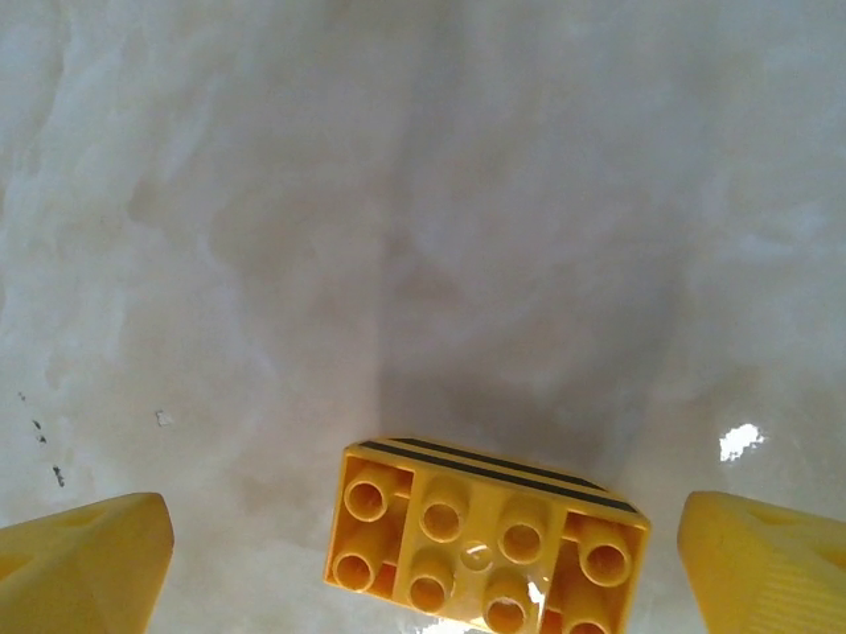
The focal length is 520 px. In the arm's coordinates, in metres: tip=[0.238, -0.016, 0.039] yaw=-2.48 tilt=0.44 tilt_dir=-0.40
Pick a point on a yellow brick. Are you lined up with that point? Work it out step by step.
Yellow brick: at (483, 522)
Going straight down, the gripper lands at: (440, 491)
Error right in the image ≈ 0.009 m
Error up in the image ≈ -0.005 m
Image right, in the arm's axes = (cos(yaw), sin(yaw)) = (cos(-2.48), sin(-2.48)) = (-0.789, -0.614)
Image up, in the arm's axes = (-sin(yaw), cos(yaw)) = (0.614, -0.789)
Move = error right × image right + error up × image up = 0.009 × (-0.789, -0.614) + (-0.005) × (0.614, -0.789) = (-0.010, -0.002) m
New position = tip + move = (0.238, -0.016) + (-0.010, -0.002) = (0.228, -0.018) m
Distance to move = √((-0.010)² + (-0.002)²) = 0.010 m
Lined up (within 0.02 m)? 0.010 < 0.02, so yes
